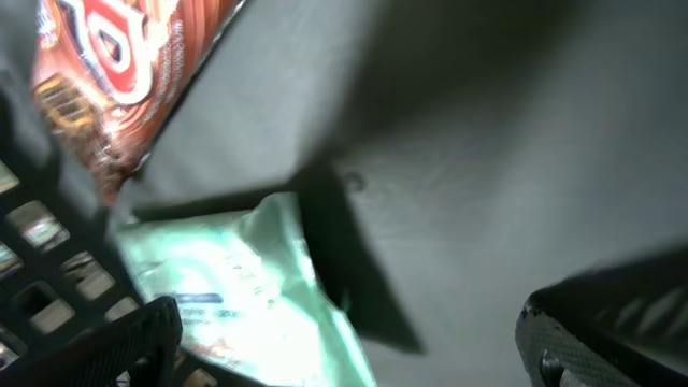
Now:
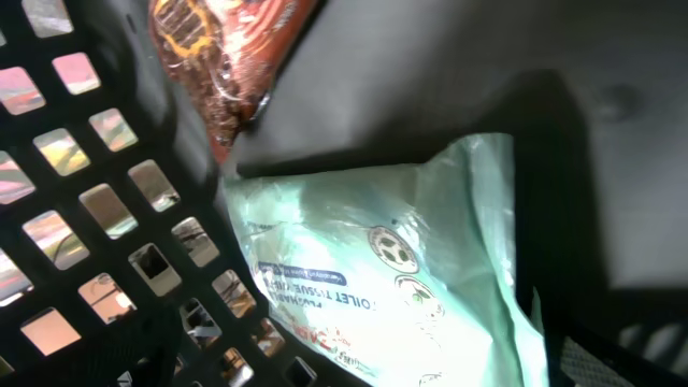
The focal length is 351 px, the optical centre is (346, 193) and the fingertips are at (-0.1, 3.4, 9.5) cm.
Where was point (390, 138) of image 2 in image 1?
[238, 191]
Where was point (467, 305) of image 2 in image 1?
[296, 302]
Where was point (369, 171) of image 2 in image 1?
[218, 217]
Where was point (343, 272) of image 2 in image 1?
[219, 292]
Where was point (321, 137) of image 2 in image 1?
[195, 188]
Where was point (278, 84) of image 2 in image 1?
[155, 147]
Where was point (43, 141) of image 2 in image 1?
out of view
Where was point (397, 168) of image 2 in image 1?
[235, 215]
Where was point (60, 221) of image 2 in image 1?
out of view
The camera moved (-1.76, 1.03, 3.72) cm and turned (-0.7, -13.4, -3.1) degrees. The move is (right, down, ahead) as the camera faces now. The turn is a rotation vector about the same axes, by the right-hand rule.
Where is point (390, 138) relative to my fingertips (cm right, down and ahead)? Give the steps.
Match in image 1: (238, 191)
Lens distortion: small
Corrected for the turn = (238, 191) rotated by (0.7, 13.4, 3.1) degrees = (324, 183)
Parallax in x = 324 - 390 = -66 px
Pixels from centre = 324 - 346 = -22 px
Depth = (focal length * move right - pixels from centre * move ahead) / parallax = (351 * (-1.76) - (-22) * 3.72) / (-66) = (-617.76 - (-81.84)) / (-66) = -535.92 / (-66) = 8.1 cm
Right of the camera = (x - centre x) * depth / focal length = (390 - 346) * 8.1 / 351 = 1.0 cm
Down from the camera = (y - centre y) * depth / focal length = (138 - 193) * 8.1 / 351 = -1.3 cm
Offset = (right, down, depth) - fingertips = (1.0, -1.3, 8.1) - (-0.1, 3.4, 9.5) = (1.1, -4.7, -1.4) cm
Between the fingers? no
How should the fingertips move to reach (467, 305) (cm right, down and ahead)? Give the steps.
Match in image 1: (296, 302)
Lens distortion: small
Corrected for the turn = (296, 302) rotated by (0.7, 13.4, 3.1) degrees = (373, 296)
Parallax in x = 373 - 467 = -94 px
Pixels from centre = 373 - 346 = 27 px
Depth = (focal length * move right - pixels from centre * move ahead) / parallax = (351 * (-1.76) - 27 * 3.72) / (-94) = (-617.76 - 100.44) / (-94) = -718.2 / (-94) = 7.6 cm
Right of the camera = (x - centre x) * depth / focal length = (467 - 346) * 7.6 / 351 = 2.6 cm
Down from the camera = (y - centre y) * depth / focal length = (305 - 193) * 7.6 / 351 = 2.4 cm
Offset = (right, down, depth) - fingertips = (2.6, 2.4, 7.6) - (-0.1, 3.4, 9.5) = (2.7, -1.0, -1.9) cm
Between the fingers? maybe
